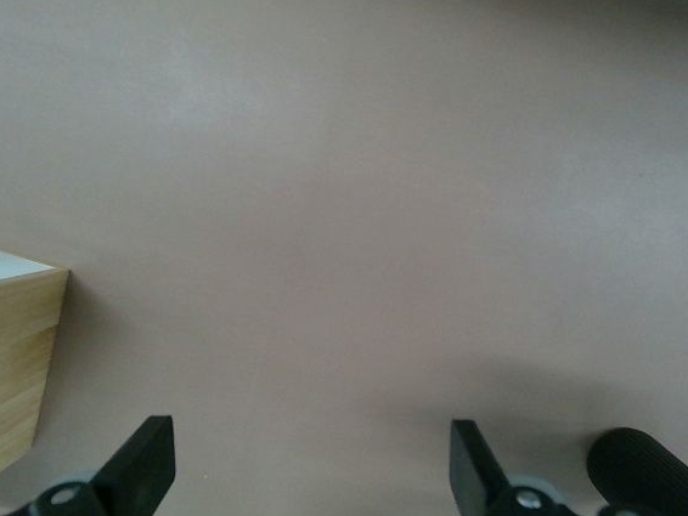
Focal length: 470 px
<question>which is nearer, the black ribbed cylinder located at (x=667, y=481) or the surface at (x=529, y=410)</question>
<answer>the black ribbed cylinder located at (x=667, y=481)</answer>
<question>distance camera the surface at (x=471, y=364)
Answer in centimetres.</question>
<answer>58.4 centimetres</answer>
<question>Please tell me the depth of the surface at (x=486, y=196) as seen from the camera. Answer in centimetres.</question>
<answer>55.8 centimetres</answer>
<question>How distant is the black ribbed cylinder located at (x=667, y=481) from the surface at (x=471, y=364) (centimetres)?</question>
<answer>22.4 centimetres</answer>
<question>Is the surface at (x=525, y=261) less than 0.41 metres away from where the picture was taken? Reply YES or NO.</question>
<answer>NO</answer>
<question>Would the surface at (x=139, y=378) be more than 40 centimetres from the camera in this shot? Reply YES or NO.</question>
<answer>YES</answer>
